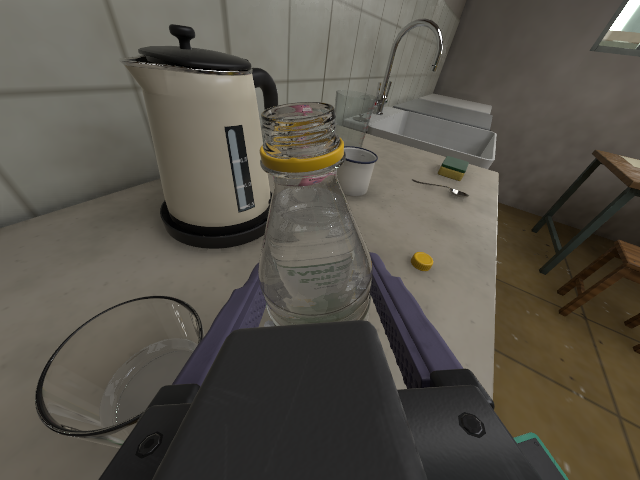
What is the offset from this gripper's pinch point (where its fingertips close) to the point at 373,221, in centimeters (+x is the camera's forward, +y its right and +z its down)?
(27.6, 10.4, -5.5)

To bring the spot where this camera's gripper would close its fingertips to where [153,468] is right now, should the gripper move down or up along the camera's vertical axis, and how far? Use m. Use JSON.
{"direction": "down", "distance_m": 0.025}

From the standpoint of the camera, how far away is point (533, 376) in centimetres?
112.2

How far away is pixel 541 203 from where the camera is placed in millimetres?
2378

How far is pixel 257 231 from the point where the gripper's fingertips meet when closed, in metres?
0.212

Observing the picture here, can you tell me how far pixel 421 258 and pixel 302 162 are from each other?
331 mm

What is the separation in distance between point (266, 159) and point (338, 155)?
25 mm

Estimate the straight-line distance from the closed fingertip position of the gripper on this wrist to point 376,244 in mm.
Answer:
244

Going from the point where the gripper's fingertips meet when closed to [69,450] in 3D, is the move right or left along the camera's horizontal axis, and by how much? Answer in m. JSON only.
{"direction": "left", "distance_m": 0.180}

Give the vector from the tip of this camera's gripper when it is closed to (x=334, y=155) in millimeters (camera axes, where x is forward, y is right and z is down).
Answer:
(-89, 6, -48)

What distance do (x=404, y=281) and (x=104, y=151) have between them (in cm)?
52.9

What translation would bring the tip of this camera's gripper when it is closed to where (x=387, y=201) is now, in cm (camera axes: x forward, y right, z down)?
(34.3, 15.0, -10.4)

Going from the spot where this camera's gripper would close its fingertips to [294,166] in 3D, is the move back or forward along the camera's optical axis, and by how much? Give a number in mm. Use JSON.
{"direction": "back", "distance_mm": 92}

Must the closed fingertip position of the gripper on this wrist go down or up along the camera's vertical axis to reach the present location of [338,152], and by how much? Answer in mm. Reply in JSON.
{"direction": "up", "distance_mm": 50}

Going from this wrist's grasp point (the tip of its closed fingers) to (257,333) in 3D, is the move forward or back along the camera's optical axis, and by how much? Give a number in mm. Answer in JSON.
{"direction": "back", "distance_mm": 121}

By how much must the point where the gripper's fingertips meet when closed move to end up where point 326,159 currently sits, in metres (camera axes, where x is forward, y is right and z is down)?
(-0.090, 0.004, -0.047)

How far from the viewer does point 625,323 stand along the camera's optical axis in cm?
143.9

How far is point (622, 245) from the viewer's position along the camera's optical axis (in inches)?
49.78

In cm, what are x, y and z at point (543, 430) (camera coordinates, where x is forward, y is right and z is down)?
(95.5, 92.0, 78.4)

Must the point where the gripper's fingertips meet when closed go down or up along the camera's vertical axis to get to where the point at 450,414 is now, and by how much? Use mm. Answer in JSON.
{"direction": "down", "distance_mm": 18}
